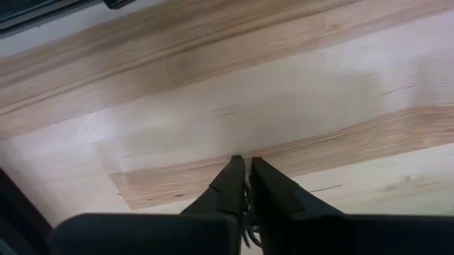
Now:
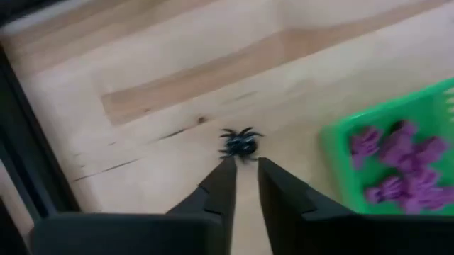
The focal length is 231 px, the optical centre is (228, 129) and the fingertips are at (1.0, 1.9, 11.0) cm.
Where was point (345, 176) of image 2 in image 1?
out of view
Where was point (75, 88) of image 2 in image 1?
[70, 162]
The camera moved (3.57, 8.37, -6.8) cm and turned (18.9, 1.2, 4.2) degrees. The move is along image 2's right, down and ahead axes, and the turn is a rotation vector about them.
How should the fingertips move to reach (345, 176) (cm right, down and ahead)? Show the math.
In image 1: out of view, so can't triangulate
Depth ≈ 17.0 cm
Right of the camera = (x - centre x) * depth / focal length = (345 - 228) * 17.0 / 231 = 8.6 cm
Down from the camera = (y - centre y) * depth / focal length = (176 - 129) * 17.0 / 231 = 3.5 cm
From the fingertips = (right, down, depth) - fingertips = (8.6, 3.5, 17.0) - (1.0, 1.9, 11.0) = (7.6, 1.6, 6.0) cm
Is that point where the fingertips would close? no
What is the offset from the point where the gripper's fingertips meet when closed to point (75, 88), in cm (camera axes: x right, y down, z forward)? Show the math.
In image 1: (70, 162)
Lens distortion: small
Without the rotation = (70, 162) rotated by (-18.9, -1.2, -4.2) degrees = (49, 262)
Parallax in y = 262 - 88 = 174 px
Pixels from centre = 262 - 129 = 133 px
Depth = (focal length * move down - pixels from centre * move ahead) / parallax = (231 * 8.37 - 133 * (-6.8)) / 174 = (1933.47 - (-904.4)) / 174 = 2837.87 / 174 = 16.3 cm
Right of the camera = (x - centre x) * depth / focal length = (75 - 228) * 16.3 / 231 = -10.8 cm
Down from the camera = (y - centre y) * depth / focal length = (88 - 129) * 16.3 / 231 = -2.9 cm
From the fingertips = (right, down, depth) - fingertips = (-10.8, -2.9, 16.3) - (1.0, 1.9, 11.0) = (-11.8, -4.8, 5.3) cm
Is that point where the fingertips would close? no
